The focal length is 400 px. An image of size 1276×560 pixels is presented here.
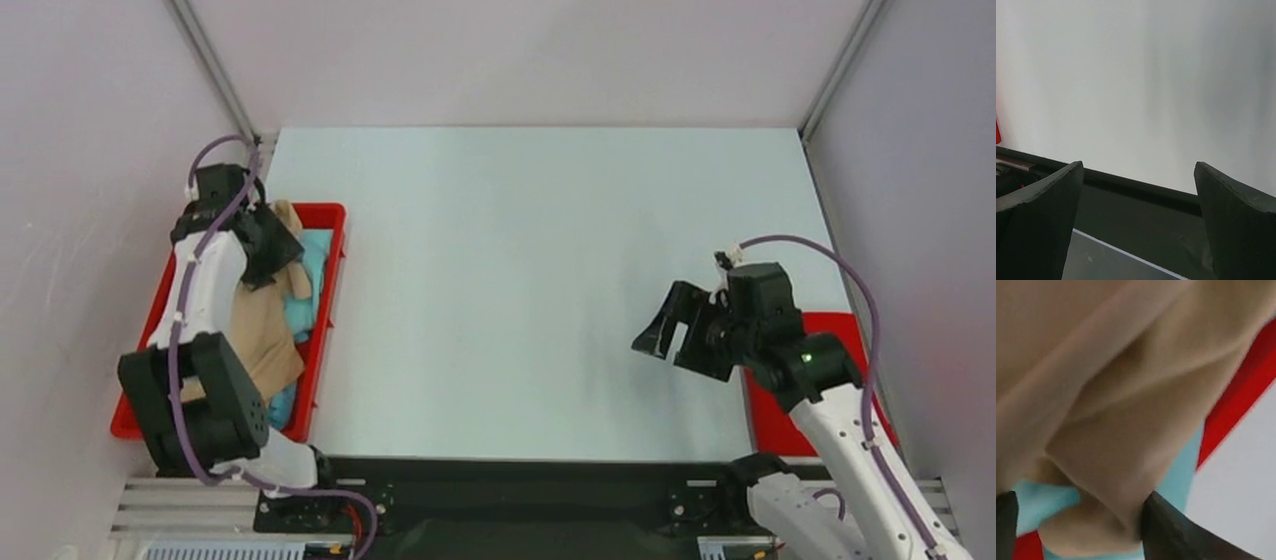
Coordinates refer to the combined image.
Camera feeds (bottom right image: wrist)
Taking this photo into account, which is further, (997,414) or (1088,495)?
(1088,495)

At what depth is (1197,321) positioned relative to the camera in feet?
0.461

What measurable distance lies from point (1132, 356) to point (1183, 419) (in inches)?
1.10

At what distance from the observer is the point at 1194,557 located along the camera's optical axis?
0.087m

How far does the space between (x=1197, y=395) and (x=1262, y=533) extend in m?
0.241

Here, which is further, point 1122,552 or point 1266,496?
point 1266,496

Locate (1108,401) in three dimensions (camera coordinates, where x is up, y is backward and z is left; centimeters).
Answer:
(0.6, -13.8, 1.0)

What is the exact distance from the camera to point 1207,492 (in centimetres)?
31.5

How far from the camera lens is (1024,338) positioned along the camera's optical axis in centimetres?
13.4

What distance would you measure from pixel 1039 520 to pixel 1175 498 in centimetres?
5.8

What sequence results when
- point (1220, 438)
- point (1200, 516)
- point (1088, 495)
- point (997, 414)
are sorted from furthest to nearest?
point (1200, 516) → point (1220, 438) → point (1088, 495) → point (997, 414)

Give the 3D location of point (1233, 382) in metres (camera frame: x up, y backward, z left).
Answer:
(0.019, -0.214, -0.048)

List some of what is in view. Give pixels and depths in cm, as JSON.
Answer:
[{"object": "teal t-shirt", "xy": [1050, 504], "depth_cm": 16.0}]

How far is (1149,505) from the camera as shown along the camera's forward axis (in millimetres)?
135

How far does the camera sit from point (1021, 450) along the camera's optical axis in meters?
0.133

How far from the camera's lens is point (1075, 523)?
155 mm

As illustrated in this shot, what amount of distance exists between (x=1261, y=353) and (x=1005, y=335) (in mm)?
131

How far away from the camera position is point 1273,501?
0.338 m
